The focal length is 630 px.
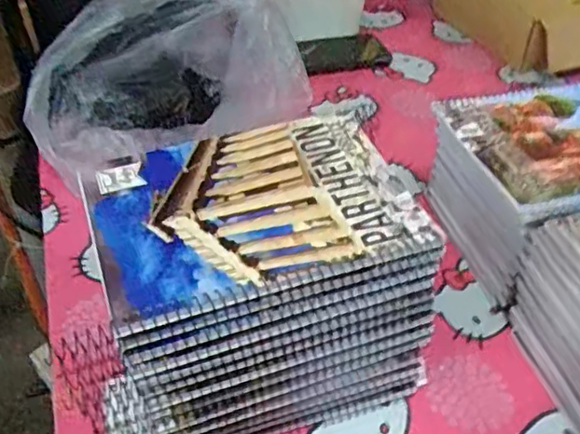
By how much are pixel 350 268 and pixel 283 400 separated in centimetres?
11.6

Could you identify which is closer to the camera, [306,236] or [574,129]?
[306,236]

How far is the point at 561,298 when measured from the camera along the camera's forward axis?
0.43m

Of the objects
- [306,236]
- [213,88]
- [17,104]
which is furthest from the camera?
[213,88]

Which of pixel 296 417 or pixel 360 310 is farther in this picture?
pixel 296 417

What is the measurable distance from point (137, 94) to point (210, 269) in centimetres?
40.1

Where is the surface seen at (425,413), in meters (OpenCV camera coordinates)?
(0.100, 0.145, 0.456)

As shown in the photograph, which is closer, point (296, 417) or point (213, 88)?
point (296, 417)

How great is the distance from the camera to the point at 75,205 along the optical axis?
2.016ft

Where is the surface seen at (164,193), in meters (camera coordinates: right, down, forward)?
(-0.081, -0.015, 0.407)

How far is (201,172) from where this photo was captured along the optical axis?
0.42m

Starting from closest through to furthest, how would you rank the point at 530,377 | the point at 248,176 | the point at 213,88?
the point at 248,176, the point at 530,377, the point at 213,88

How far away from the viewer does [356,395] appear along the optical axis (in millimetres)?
441

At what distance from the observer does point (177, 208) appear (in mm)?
398

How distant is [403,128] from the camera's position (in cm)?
72.4

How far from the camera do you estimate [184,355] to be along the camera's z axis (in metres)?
0.36

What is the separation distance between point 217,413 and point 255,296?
4.05 inches

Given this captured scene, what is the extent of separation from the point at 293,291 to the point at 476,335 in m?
0.23

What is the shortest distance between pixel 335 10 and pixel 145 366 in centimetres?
67.1

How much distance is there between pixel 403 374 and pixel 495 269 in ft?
0.43

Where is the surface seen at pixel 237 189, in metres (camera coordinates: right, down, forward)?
(-0.035, -0.018, 0.414)

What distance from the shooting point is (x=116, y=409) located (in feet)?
1.19

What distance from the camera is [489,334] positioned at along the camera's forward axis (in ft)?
1.70
